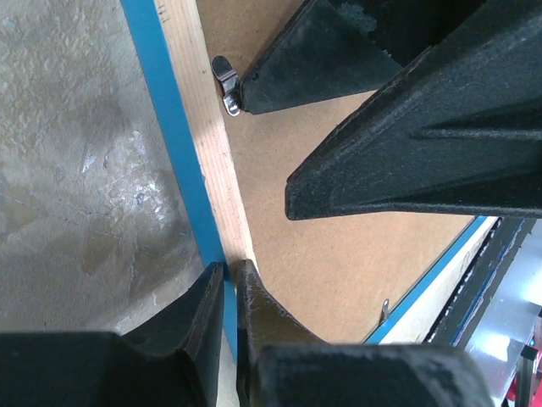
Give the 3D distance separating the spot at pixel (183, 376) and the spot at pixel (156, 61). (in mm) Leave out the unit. 98
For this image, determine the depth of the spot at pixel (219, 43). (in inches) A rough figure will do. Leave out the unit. 5
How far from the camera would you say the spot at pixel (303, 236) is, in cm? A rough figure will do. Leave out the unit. 20
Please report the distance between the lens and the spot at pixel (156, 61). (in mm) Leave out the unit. 115
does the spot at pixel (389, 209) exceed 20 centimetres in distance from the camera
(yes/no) no
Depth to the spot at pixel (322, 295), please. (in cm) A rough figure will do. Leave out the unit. 22
